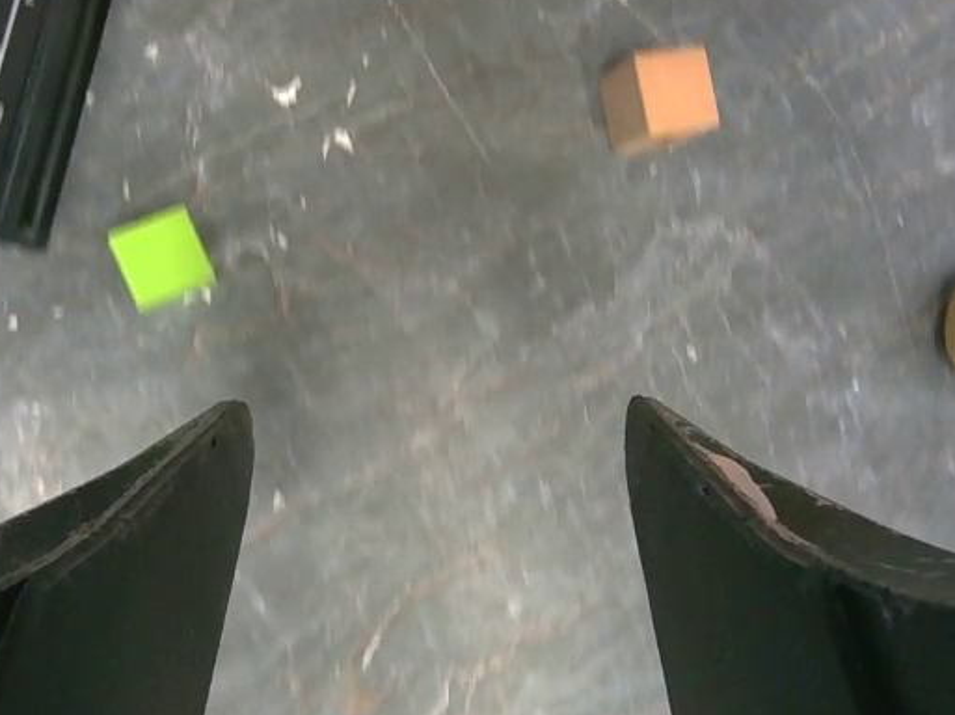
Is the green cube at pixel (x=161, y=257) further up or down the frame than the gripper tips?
up
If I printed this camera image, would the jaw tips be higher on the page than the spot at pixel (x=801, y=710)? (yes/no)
yes
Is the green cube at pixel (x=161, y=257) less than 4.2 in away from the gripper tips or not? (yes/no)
no
